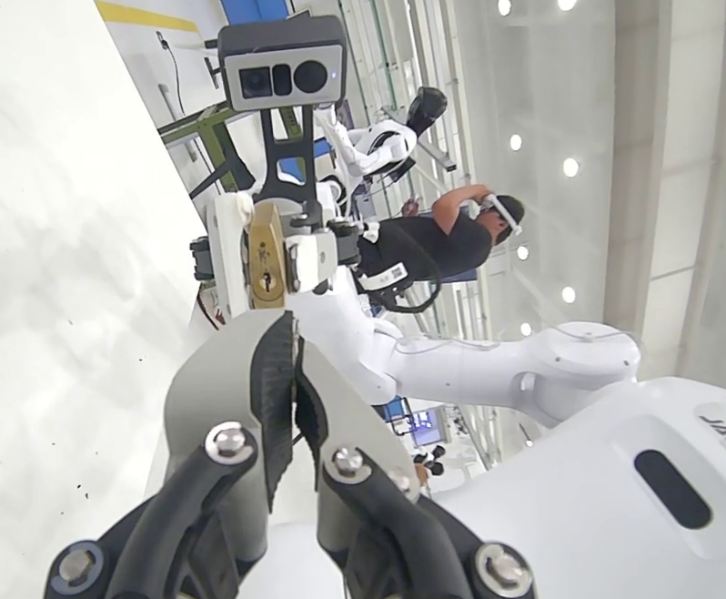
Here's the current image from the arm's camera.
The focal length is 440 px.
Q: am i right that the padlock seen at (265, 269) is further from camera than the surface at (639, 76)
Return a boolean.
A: false
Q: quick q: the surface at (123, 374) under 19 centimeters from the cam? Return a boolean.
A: false
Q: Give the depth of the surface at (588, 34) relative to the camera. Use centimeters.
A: It's 409.4 centimeters away.
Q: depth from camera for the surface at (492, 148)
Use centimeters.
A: 568.7 centimeters.
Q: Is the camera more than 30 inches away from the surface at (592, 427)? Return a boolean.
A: false
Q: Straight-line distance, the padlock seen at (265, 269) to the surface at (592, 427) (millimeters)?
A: About 363 millimeters.
